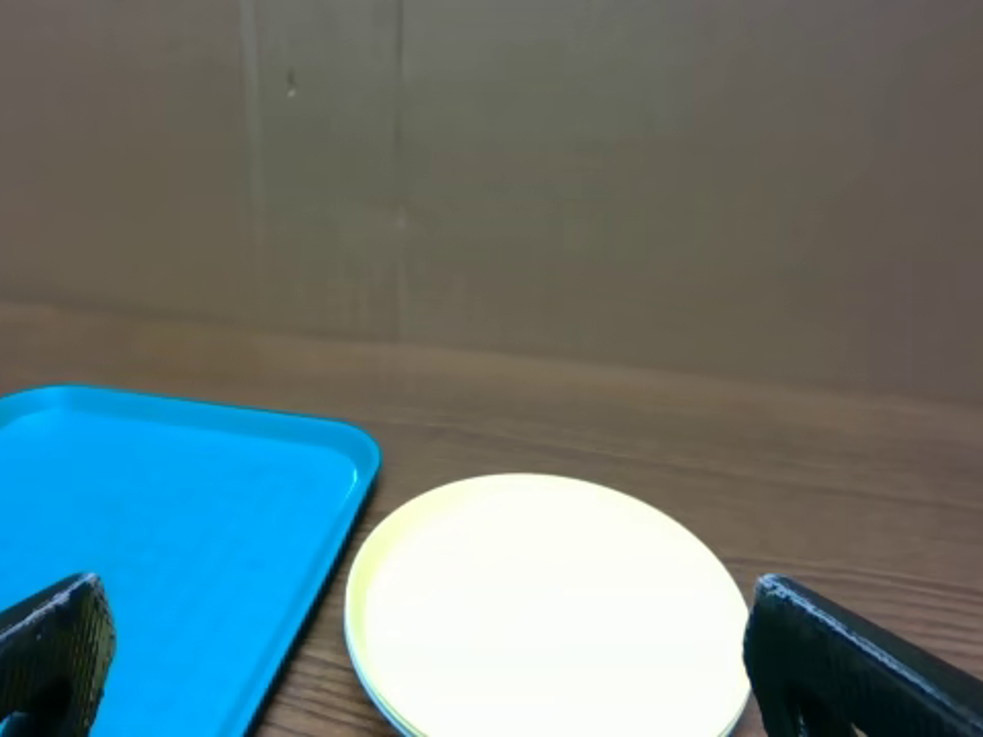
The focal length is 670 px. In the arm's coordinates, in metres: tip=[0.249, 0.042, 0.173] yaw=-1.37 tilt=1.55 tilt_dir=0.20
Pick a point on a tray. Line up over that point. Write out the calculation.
Tray: at (189, 498)
Spot straight below the gripper: below the picture
Gap right in the picture ≈ -0.146 m
Gap up in the picture ≈ 0.269 m
Picture right, in the arm's axes = (cos(yaw), sin(yaw)) = (cos(-1.37), sin(-1.37)) = (0.199, -0.980)
Picture up, in the arm's axes = (-sin(yaw), cos(yaw)) = (0.980, 0.199)
Move = gap right × picture right + gap up × picture up = -0.146 × (0.199, -0.980) + 0.269 × (0.980, 0.199) = (0.235, 0.197) m
Goal = tip + move = (0.249, 0.042) + (0.235, 0.197) = (0.484, 0.239) m
Length of the move = √(0.235² + 0.197²) = 0.307 m
Lined up before the move (within 0.02 m)? 0.307 ≥ 0.02, so no
